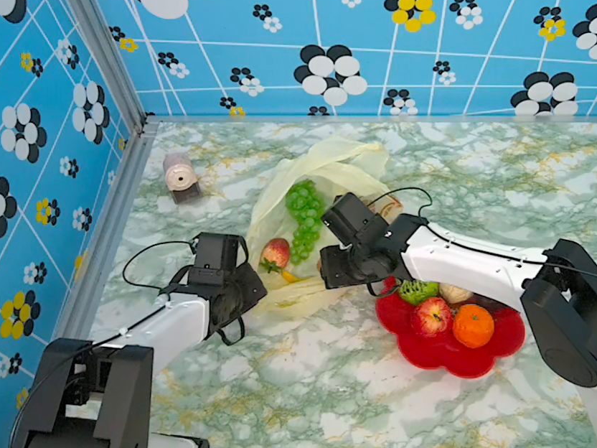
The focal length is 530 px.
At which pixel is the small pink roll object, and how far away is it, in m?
(179, 171), 1.022 m
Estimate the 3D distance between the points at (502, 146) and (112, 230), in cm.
84.3
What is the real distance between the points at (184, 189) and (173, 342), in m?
0.511
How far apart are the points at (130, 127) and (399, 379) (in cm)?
84.2
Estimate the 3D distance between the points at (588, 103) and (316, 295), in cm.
79.8
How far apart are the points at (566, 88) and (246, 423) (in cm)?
94.6
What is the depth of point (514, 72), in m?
1.179
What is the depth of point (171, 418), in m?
0.822
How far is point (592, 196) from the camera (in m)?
1.093
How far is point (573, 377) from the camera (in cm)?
55.1
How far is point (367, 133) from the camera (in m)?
1.206
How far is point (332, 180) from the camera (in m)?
0.948
